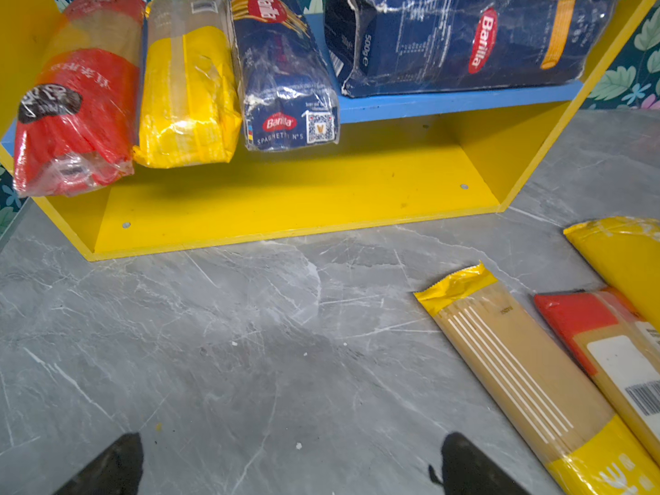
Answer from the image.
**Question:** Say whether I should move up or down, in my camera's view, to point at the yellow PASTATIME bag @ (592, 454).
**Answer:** Shift down.

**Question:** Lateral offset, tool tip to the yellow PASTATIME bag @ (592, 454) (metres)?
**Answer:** Best guess: 0.219 m to the right.

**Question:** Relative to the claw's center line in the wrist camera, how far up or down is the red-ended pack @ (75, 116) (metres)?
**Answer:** A correction of 0.086 m up.

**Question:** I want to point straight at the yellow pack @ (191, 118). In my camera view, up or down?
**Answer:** Up, in its own frame.

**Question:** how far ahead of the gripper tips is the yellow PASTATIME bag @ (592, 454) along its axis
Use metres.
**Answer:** Roughly 0.080 m.

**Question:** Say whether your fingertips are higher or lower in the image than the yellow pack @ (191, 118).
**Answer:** The fingertips are lower in the image.

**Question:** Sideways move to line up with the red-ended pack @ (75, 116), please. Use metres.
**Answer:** Roughly 0.125 m to the left.

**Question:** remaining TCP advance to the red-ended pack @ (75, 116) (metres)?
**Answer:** 0.139 m along the approach axis.

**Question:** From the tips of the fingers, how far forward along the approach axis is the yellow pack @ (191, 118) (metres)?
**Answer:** Still 0.155 m.

